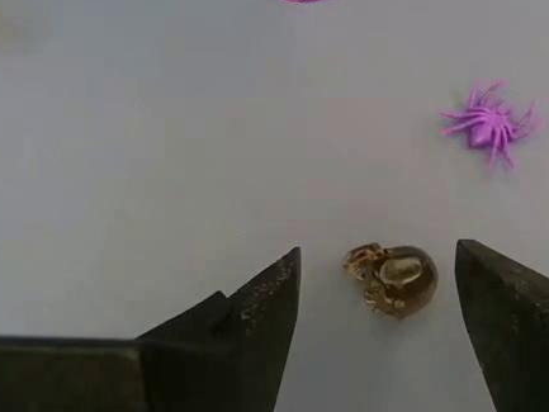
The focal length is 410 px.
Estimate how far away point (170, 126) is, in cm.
13.1
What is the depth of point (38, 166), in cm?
12.4
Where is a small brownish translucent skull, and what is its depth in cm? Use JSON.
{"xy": [396, 270], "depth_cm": 11.1}
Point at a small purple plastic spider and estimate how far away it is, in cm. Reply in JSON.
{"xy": [488, 126], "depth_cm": 13.3}
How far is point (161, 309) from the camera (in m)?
0.111
